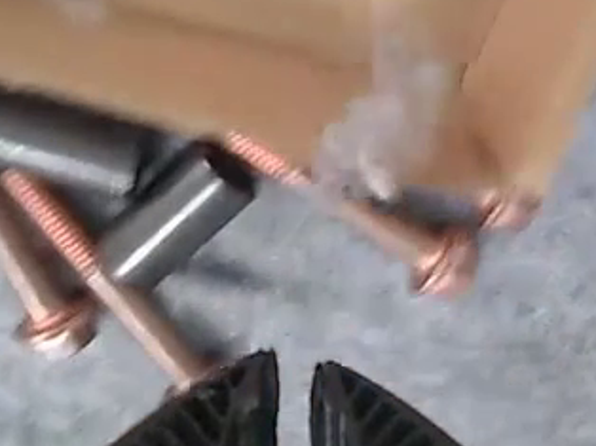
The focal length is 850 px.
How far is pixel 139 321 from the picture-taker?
205mm

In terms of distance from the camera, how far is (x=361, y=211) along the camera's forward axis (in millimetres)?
188

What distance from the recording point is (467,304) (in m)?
0.207

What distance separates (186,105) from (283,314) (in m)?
0.078

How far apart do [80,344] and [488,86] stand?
4.69 inches

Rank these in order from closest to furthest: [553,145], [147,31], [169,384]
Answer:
1. [553,145]
2. [147,31]
3. [169,384]

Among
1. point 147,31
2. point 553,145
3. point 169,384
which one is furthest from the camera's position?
point 169,384

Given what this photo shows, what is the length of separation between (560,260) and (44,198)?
0.120 metres

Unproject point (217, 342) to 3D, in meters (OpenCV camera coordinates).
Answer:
(-0.020, 0.030, 0.216)

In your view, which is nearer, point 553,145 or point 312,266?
point 553,145

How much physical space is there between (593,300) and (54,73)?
0.133m

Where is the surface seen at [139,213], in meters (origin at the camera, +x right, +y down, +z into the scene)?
(-0.034, -0.002, 0.189)

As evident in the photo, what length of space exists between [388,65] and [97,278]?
8.2 cm

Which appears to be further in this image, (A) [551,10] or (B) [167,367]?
(B) [167,367]

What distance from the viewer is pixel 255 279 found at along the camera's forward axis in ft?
0.683

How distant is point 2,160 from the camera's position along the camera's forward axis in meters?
0.188

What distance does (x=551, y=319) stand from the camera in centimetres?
20.7

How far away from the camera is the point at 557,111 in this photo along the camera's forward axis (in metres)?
0.139

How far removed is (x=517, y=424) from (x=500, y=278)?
0.044 m

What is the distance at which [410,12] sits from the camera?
0.581ft

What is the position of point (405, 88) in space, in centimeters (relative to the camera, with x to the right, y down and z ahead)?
(2.2, -2.7, 17.3)

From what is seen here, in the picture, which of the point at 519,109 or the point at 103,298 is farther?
the point at 103,298

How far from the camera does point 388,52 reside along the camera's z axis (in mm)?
180
